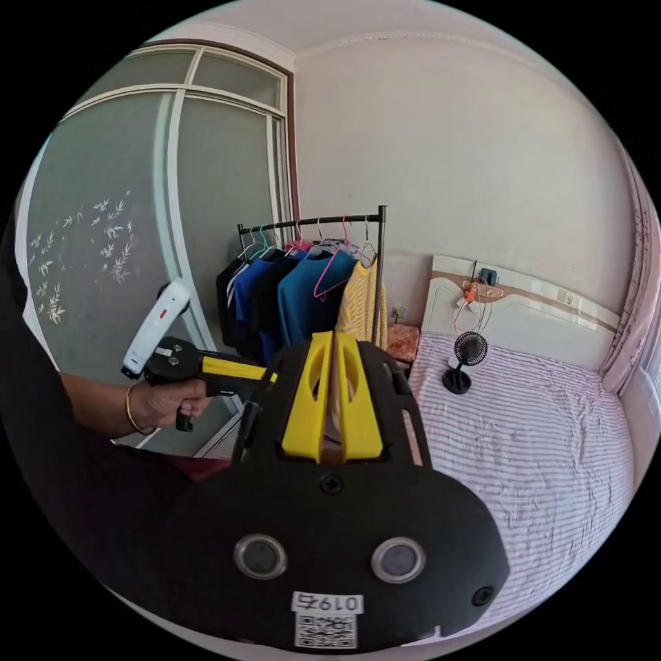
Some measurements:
Say the depth of the point at x=259, y=177. Measure in inches. A rough figure will do. Depth: 38 inches.
Which one is deeper in the image, the point at x=212, y=337 or the point at x=392, y=306? Farther: the point at x=392, y=306
Which is nearer to the camera, would you say: the point at x=482, y=376 or the point at x=333, y=174? The point at x=482, y=376 is nearer the lens.
Distance of the point at x=397, y=190 from the lens? Measure in inches. A rough figure will do. It's 39 inches away.
